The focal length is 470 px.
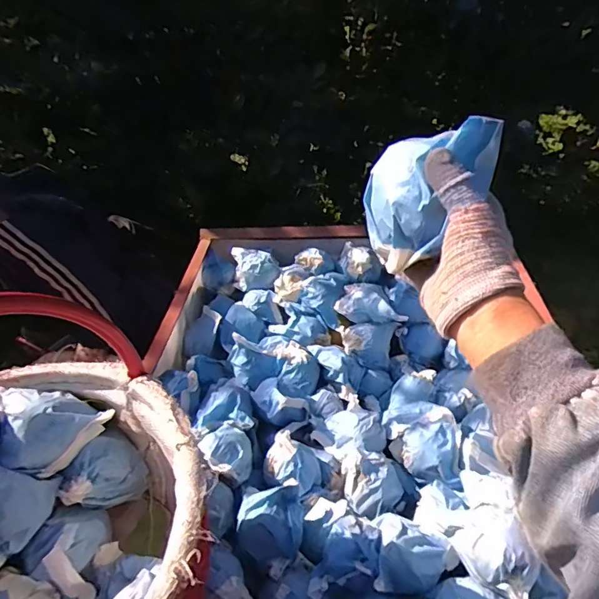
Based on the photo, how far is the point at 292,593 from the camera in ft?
1.985

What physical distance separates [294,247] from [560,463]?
3.782ft

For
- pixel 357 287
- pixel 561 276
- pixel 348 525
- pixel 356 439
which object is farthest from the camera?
pixel 561 276

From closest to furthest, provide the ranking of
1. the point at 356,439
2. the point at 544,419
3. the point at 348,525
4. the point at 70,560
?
the point at 544,419 < the point at 70,560 < the point at 348,525 < the point at 356,439

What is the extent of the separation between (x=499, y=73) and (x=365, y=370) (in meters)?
1.568

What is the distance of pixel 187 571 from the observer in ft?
1.211

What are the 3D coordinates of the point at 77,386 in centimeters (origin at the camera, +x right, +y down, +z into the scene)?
(-27.3, 10.7, 57.6)

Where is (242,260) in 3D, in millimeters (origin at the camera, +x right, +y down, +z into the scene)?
(-147, -101, 1216)

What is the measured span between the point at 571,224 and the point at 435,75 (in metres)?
1.001

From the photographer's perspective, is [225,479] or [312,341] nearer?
[225,479]

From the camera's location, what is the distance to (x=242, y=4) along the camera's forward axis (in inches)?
57.66

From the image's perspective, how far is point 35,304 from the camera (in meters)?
0.423

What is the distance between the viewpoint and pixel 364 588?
618 mm

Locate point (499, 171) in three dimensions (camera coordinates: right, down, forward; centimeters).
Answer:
(90.5, -58.0, 211.6)

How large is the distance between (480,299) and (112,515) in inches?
20.29

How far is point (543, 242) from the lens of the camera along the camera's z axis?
233.0cm

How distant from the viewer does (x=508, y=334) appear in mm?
294

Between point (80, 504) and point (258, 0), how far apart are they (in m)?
1.522

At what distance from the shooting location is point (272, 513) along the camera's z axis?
0.664m

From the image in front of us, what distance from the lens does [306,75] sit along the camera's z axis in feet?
5.838

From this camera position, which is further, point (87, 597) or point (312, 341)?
point (312, 341)

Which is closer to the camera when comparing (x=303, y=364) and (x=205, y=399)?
(x=205, y=399)

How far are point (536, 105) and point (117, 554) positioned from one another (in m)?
2.058
